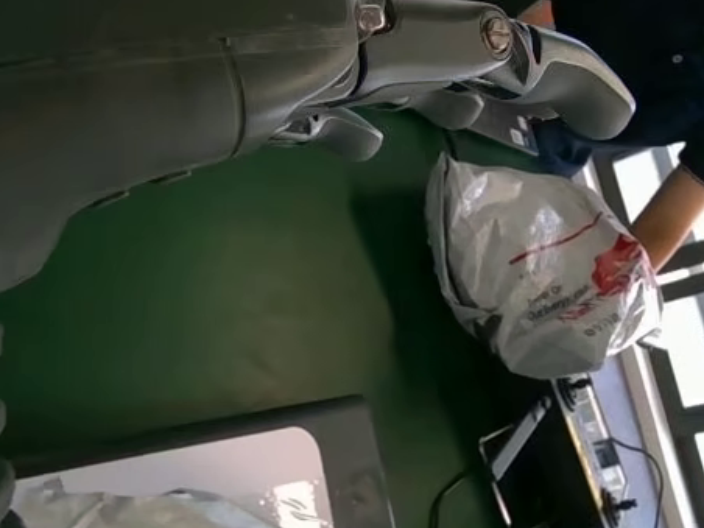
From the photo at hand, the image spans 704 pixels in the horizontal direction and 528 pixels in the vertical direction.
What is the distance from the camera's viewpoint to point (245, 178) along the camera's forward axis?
0.420 metres

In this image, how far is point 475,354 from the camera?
0.547m

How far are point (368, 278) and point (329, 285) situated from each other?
44 millimetres

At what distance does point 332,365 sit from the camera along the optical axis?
42.0 centimetres

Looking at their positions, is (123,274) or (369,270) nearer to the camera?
(123,274)

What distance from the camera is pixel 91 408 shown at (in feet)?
0.985

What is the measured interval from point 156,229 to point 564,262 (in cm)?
31.8

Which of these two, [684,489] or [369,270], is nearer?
[369,270]

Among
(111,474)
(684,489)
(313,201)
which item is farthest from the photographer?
(684,489)

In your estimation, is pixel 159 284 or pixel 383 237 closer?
pixel 159 284

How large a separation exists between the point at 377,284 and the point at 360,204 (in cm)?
6.1

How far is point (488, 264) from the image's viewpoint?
48.7cm

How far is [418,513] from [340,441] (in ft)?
0.355

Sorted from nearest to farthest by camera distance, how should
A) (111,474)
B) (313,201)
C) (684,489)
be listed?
(111,474), (313,201), (684,489)

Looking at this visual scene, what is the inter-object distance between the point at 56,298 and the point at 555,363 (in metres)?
0.308

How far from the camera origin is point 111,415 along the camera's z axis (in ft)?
1.001

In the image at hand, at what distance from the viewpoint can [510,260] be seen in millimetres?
493

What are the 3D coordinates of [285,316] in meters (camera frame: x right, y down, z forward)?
(-0.037, 0.031, 0.405)

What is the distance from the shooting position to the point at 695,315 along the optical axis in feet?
9.451

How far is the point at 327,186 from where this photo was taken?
1.571 feet

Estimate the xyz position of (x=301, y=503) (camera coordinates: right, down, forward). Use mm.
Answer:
(-24, 116, 329)

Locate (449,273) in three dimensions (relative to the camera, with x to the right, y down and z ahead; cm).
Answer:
(7.3, 0.7, 49.2)

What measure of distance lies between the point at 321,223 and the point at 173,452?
206mm
